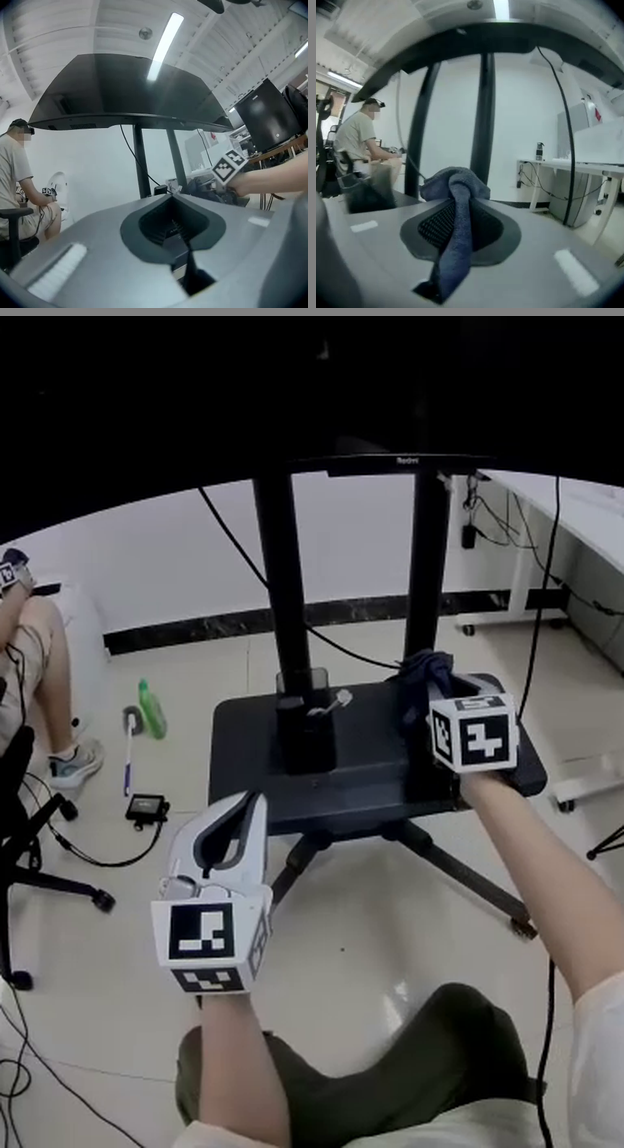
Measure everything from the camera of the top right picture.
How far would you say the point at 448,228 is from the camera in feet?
0.255

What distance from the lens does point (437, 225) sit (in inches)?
2.54

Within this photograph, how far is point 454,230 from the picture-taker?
0.084 metres

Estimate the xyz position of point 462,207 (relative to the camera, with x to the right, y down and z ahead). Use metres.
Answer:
(-0.008, 0.060, 0.093)

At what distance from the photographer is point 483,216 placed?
7.3 centimetres

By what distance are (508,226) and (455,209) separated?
61 millimetres

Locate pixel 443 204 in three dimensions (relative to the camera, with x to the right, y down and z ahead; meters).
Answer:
(-0.025, 0.051, 0.081)

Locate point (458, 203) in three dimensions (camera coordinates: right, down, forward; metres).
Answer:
(-0.013, 0.055, 0.094)

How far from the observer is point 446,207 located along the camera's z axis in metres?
0.081

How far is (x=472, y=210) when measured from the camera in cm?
9.0

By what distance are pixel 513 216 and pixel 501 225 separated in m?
0.013

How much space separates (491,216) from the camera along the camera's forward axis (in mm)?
64

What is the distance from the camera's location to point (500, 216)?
61 millimetres

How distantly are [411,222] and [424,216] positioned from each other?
11mm

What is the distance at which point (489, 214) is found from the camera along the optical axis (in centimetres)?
6.8
